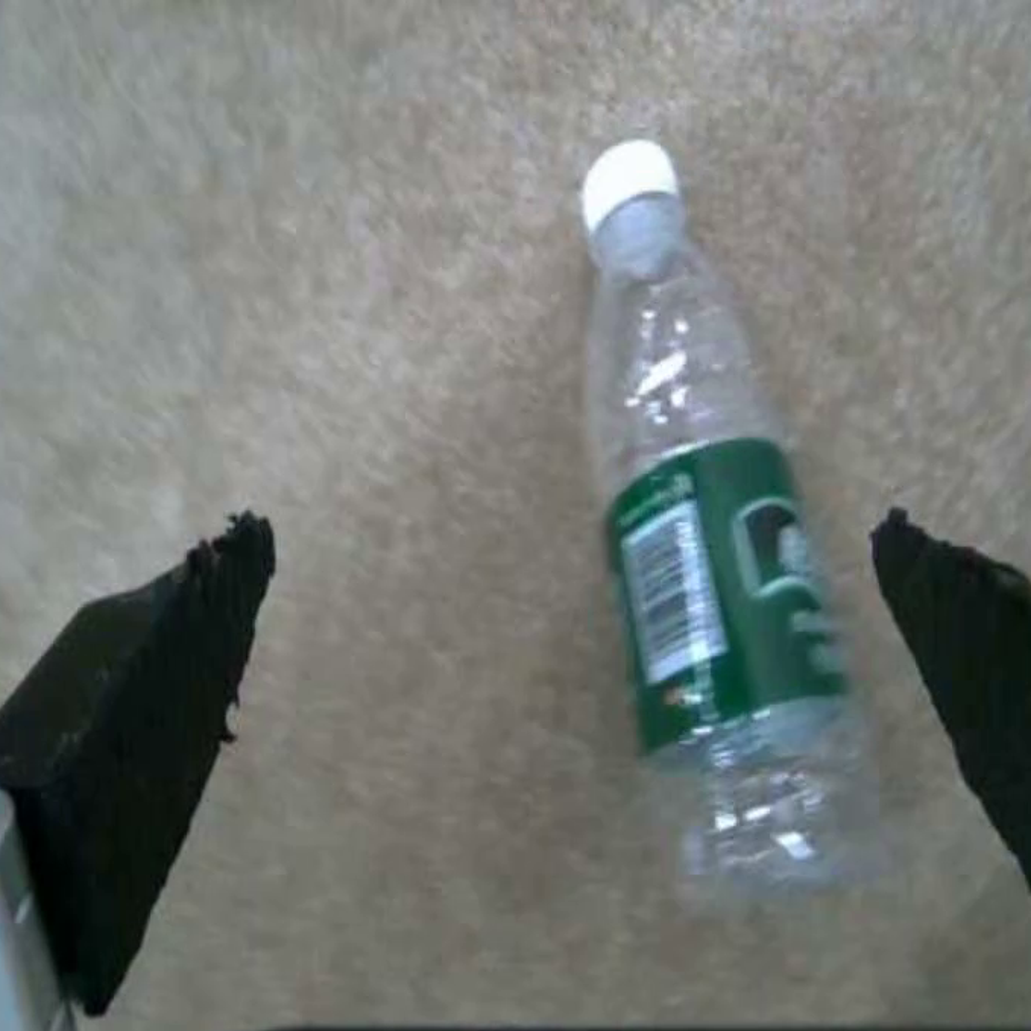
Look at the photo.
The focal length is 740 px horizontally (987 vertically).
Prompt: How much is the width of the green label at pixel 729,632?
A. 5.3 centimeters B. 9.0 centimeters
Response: A

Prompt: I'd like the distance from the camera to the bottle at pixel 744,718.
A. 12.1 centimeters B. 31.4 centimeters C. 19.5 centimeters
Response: C

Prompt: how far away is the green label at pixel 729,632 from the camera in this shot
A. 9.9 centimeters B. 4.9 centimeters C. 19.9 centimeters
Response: C

